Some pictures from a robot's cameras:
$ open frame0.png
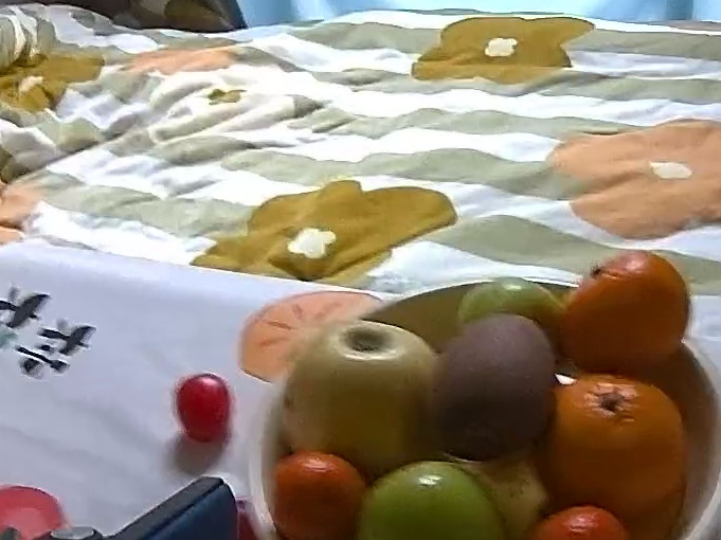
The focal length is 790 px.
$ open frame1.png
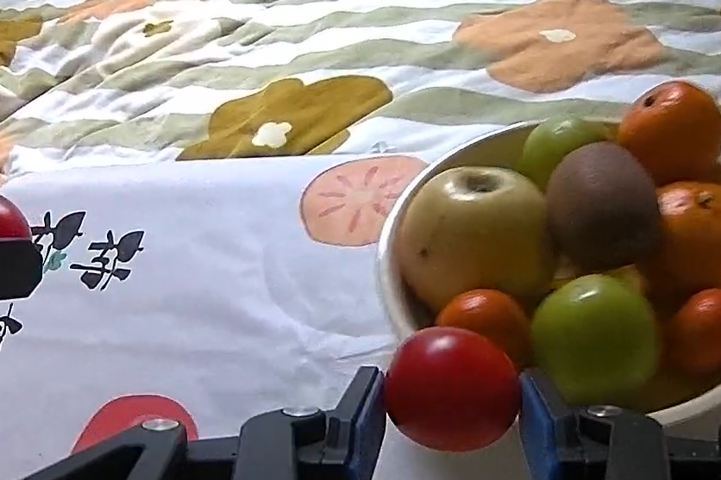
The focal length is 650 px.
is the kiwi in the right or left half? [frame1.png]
Right.
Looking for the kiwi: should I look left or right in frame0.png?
Right.
